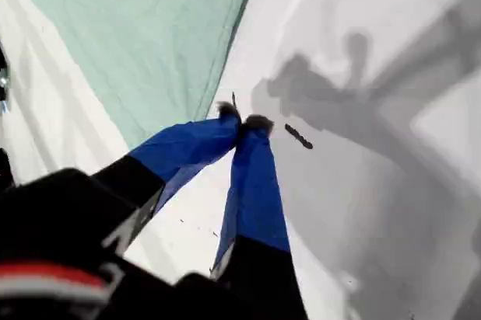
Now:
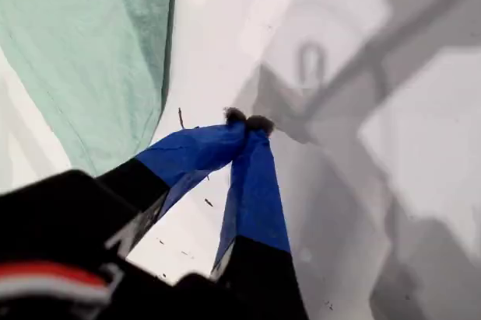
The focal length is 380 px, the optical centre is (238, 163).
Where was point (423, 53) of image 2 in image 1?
out of view
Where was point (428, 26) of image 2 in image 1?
out of view
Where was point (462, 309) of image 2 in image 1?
out of view
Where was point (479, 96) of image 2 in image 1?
out of view
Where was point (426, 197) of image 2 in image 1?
out of view
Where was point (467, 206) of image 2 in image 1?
out of view
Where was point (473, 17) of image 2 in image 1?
out of view
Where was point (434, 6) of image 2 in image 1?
out of view
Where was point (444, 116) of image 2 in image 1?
out of view
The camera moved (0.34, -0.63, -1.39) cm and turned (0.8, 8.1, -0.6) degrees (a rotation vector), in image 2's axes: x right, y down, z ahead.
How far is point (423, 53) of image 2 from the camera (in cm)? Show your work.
In image 1: out of view, so can't triangulate
Depth by eye ≈ 13.0 cm
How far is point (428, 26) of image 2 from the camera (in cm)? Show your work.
In image 1: out of view, so can't triangulate
Depth by eye ≈ 12.6 cm
